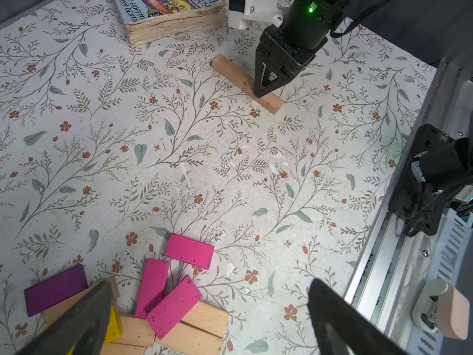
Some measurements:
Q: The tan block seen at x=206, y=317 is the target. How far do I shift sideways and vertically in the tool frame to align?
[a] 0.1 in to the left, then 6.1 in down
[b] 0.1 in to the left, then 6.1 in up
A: a
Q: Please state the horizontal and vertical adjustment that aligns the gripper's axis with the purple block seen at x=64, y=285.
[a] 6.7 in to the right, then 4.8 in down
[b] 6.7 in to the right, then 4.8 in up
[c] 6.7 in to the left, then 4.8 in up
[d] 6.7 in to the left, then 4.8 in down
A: d
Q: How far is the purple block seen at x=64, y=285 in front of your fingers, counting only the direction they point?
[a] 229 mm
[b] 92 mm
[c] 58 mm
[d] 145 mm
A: b
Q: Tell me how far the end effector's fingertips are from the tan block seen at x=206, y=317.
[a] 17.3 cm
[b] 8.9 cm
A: a
